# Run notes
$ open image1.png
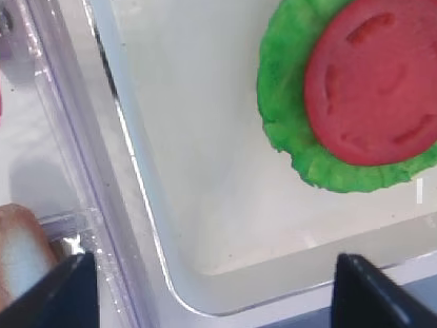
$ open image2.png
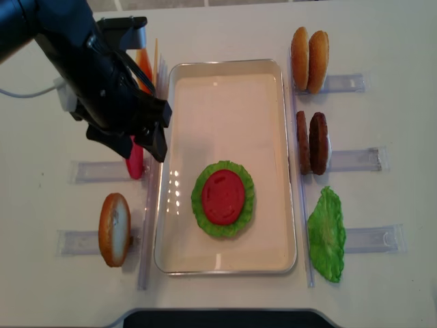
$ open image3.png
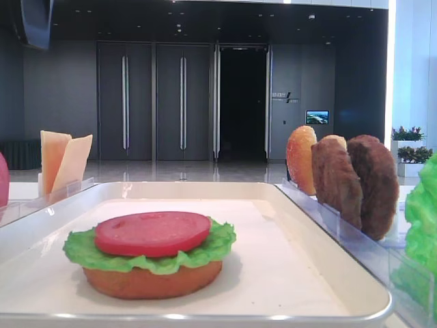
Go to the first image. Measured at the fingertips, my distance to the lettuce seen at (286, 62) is 14.1 cm.
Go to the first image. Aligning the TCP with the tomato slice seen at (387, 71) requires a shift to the right.
